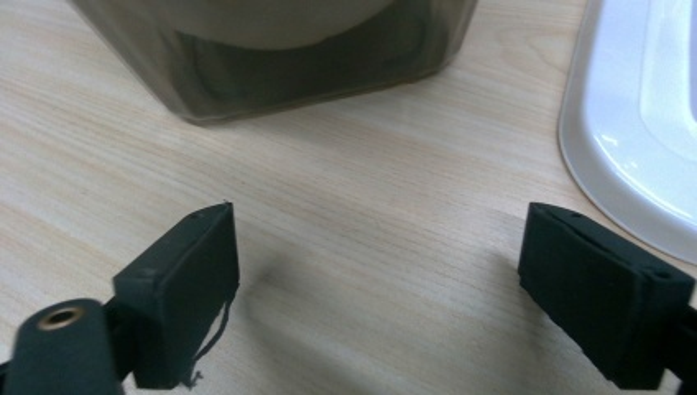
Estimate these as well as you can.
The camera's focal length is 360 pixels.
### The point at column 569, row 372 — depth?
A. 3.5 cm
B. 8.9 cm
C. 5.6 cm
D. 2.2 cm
B

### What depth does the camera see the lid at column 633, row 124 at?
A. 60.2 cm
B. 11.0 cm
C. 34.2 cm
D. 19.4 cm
B

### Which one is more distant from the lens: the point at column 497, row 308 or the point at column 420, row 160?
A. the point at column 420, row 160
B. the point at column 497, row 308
A

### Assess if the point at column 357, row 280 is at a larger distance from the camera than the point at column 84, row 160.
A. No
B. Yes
A

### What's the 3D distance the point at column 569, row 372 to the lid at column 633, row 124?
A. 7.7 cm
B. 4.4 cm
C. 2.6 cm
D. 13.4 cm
A

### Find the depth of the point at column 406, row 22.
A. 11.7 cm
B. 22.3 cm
A

